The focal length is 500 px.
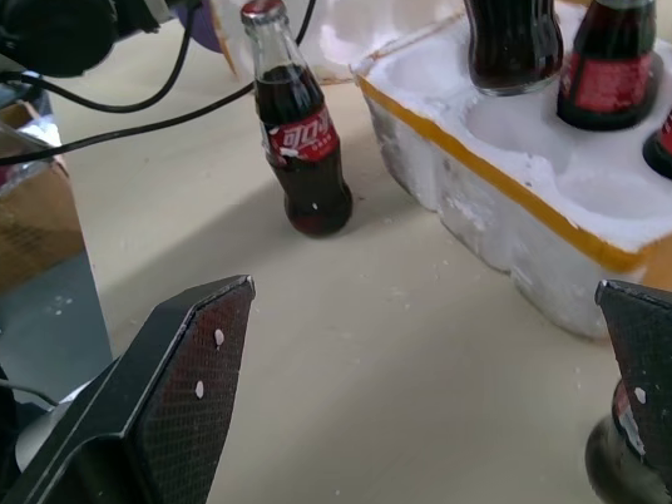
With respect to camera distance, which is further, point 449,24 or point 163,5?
point 449,24

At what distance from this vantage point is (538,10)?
30.3 centimetres

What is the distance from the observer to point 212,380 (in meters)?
0.079

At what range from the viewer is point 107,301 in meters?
0.419

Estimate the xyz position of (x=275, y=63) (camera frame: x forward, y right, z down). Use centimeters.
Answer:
(32.0, -3.8, -12.1)

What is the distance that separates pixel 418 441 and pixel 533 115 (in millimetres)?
229

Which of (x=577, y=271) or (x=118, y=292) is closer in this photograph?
(x=577, y=271)

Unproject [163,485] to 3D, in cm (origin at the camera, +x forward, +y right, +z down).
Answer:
(6.3, -2.2, 3.0)

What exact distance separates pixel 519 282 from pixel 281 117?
0.633ft

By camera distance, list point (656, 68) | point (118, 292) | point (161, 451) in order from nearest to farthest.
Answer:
point (161, 451), point (656, 68), point (118, 292)

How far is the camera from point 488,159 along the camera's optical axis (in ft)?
0.921

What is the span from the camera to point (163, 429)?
63mm

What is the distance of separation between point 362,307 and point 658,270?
0.620ft

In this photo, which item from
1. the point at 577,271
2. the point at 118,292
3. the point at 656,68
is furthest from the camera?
the point at 118,292

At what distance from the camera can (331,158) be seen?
36.4 centimetres

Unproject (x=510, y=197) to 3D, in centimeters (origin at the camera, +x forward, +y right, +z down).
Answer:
(27.6, 9.9, -3.1)

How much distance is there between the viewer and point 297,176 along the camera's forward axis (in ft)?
1.191

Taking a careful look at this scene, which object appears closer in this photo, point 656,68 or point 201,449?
point 201,449

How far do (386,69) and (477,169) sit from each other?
12.5 cm

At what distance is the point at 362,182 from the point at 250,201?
10.7cm

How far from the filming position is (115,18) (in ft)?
0.845

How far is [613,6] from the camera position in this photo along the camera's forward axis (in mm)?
284

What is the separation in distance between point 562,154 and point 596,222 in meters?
0.101
